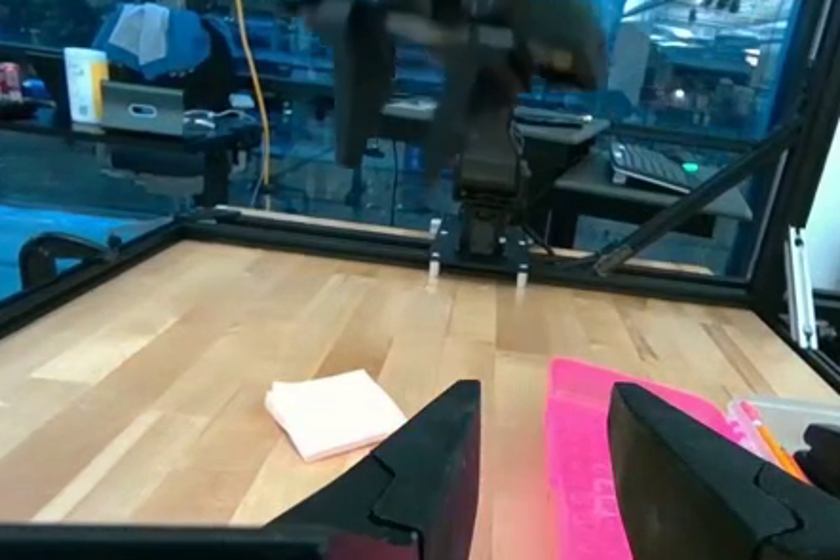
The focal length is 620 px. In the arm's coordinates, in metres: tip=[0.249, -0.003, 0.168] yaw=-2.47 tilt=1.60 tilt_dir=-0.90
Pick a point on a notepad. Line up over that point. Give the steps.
Notepad: pixel (337, 412)
Where the gripper would land: below the picture
Gap right in the picture ≈ -0.093 m
Gap up in the picture ≈ 0.278 m
Picture right, in the arm's axes = (cos(yaw), sin(yaw)) = (cos(-2.47), sin(-2.47)) = (-0.783, -0.622)
Picture up, in the arm's axes = (-sin(yaw), cos(yaw)) = (0.622, -0.783)
Move = gap right × picture right + gap up × picture up = -0.093 × (-0.783, -0.622) + 0.278 × (0.622, -0.783) = (0.246, -0.160) m
Target = tip + move = (0.249, -0.003) + (0.246, -0.160) = (0.495, -0.163) m
Length of the move = √(0.246² + (-0.160)²) = 0.293 m
Lined up to begin with (within 0.02 m)? 0.293 ≥ 0.02, so no
